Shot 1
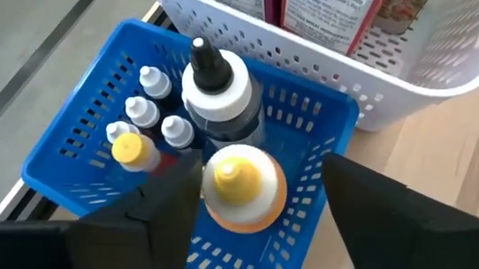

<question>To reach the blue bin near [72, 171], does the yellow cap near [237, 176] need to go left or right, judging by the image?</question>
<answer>left</answer>
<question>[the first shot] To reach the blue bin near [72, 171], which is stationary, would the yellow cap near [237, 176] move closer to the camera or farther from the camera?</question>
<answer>farther</answer>
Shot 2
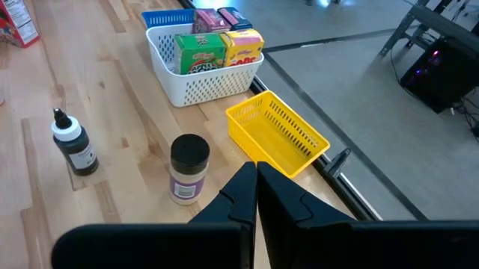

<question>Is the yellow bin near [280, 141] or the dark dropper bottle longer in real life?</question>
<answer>yellow bin</answer>
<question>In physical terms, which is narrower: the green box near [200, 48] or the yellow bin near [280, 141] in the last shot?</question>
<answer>green box</answer>
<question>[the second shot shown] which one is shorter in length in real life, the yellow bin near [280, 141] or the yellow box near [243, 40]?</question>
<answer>yellow box</answer>
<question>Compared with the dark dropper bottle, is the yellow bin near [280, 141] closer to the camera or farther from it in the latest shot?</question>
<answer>farther</answer>
